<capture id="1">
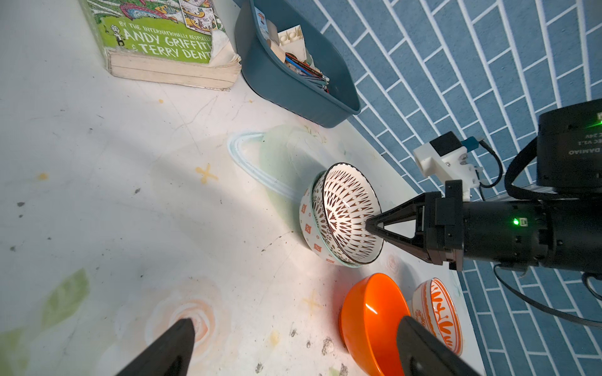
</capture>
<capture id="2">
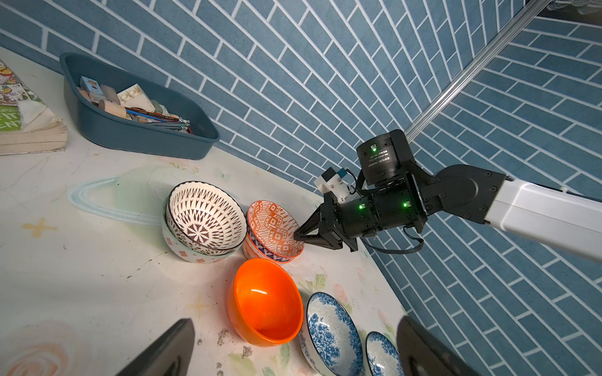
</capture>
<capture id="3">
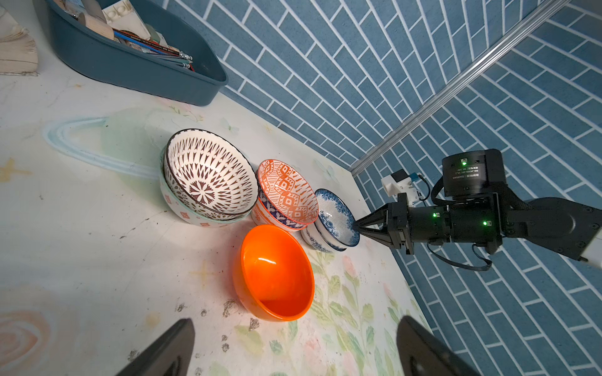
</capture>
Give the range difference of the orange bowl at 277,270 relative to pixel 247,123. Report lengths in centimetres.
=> about -20.7 cm
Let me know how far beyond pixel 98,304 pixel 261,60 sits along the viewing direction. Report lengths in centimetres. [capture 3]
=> about 33.5 cm
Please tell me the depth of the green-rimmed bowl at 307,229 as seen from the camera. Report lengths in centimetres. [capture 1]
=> about 23.9 cm
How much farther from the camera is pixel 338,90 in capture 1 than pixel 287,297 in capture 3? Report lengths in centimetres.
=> 18.2 cm
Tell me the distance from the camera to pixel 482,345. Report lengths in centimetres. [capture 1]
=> about 62.1 cm
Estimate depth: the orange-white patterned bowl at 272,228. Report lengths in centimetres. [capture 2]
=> about 40.2 cm
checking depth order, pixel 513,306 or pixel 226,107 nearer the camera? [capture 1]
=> pixel 226,107
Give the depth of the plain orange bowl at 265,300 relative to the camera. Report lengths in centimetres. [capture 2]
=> about 32.2 cm
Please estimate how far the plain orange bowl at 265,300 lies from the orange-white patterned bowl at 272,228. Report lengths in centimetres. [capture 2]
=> about 12.4 cm
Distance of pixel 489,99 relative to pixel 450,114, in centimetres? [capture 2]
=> about 10.2 cm
